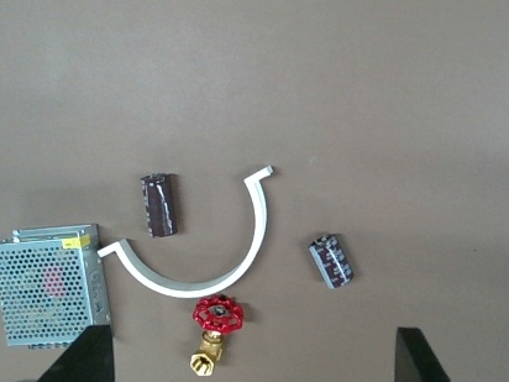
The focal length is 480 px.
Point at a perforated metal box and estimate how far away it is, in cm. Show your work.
Location: (48, 268)
Edge pixels: (41, 229), (59, 345)
Apparent span = √((59 − 41)² + (345 − 229)²) = 117 px
Actual span ≈ 12.3 cm
Depth = focal length × actual span / apparent span = 480 × 12.3 / 117 = 50.5 cm
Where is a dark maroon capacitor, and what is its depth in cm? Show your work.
Location: (158, 194)
Edge pixels: (155, 173), (164, 237)
Apparent span = √((164 − 155)² + (237 − 173)²) = 65 px
Actual span ≈ 6.4 cm
Depth = focal length × actual span / apparent span = 480 × 6.4 / 65 = 47.3 cm
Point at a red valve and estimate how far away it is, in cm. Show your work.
Location: (219, 314)
Edge pixels: (193, 314), (242, 314)
Apparent span = 242 − 193 = 49 px
Actual span ≈ 4.9 cm
Depth = focal length × actual span / apparent span = 480 × 4.9 / 49 = 48.0 cm
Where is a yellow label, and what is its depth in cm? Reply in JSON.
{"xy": [75, 241], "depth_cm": 47.5}
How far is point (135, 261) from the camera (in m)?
0.499
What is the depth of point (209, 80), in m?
0.483
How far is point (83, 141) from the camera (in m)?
0.502
